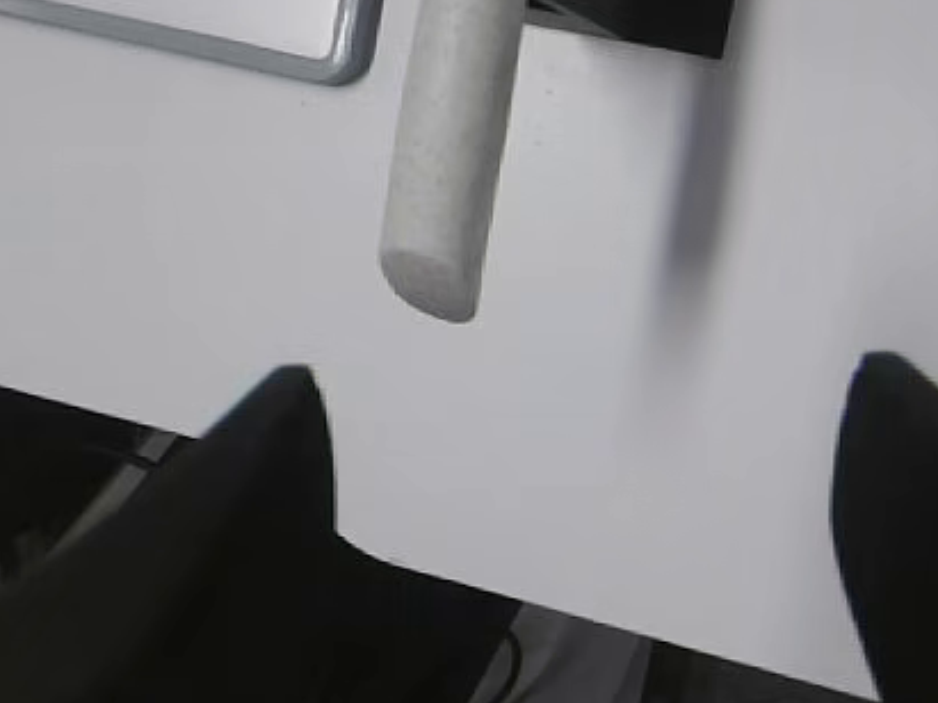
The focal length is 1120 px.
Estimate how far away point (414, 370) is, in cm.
37.4
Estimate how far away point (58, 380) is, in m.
0.398
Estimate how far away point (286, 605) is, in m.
0.105
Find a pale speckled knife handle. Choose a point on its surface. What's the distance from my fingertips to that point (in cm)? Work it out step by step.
Where the fingertips would meet: pixel (586, 447), depth ≈ 12.1 cm
Pale speckled knife handle: pixel (473, 5), depth ≈ 20.9 cm
Forward = object depth - fingertip depth = 20.9 - 12.1 = 8.8 cm
Right of the fingertips ≈ -2.2 cm
Down from the fingertips ≈ -6.4 cm
Distance = sqrt(forward^2 + right^2 + down^2) = sqrt(8.8^2 + (-2.2)^2 + (-6.4)^2) = 11.1 cm
